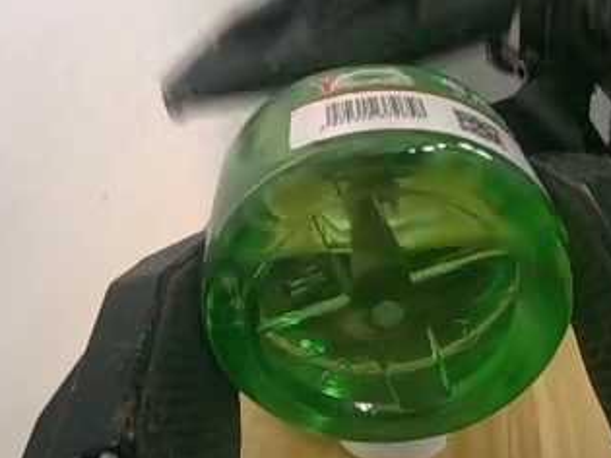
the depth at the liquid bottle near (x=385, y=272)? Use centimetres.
About 9.1 cm from the camera.
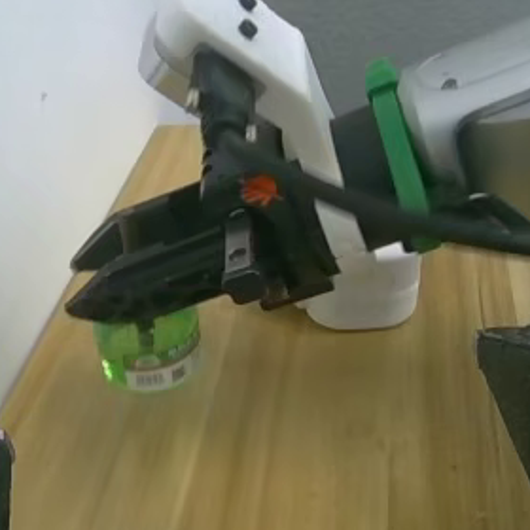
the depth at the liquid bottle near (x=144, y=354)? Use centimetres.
About 31.7 cm from the camera.
